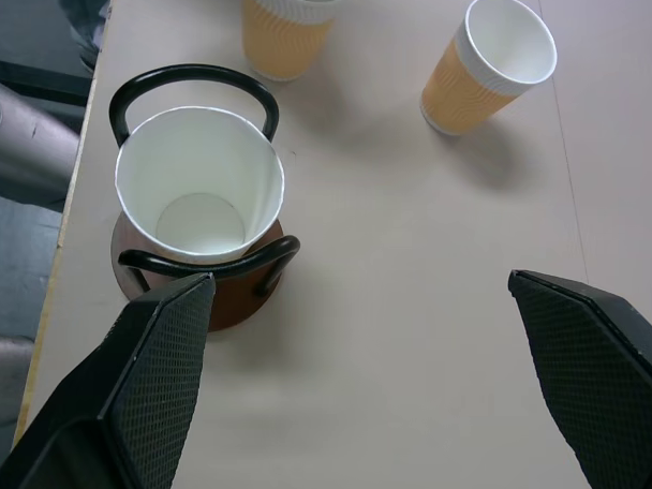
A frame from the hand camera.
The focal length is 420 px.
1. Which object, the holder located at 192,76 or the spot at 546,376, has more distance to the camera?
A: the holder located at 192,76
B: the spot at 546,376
A
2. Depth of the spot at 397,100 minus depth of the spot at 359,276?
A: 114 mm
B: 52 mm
B
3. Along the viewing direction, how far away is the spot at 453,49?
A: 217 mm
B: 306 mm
B
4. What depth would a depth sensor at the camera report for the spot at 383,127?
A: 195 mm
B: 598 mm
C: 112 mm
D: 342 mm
D
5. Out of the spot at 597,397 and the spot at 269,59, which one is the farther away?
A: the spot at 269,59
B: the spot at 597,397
A
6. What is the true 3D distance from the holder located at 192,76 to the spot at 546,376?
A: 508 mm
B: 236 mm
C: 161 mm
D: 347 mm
C
